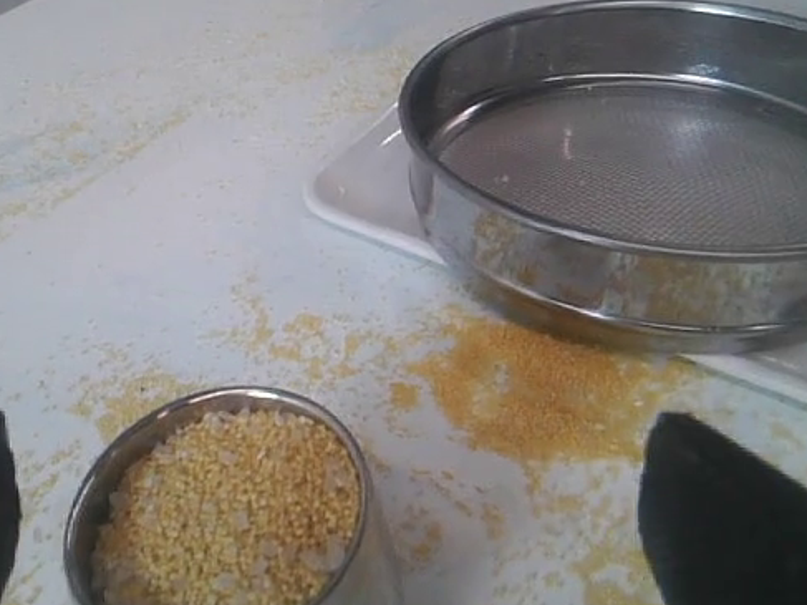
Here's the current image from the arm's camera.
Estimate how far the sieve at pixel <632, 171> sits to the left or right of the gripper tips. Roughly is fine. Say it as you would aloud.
right by fourteen centimetres
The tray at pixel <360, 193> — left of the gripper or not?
nope
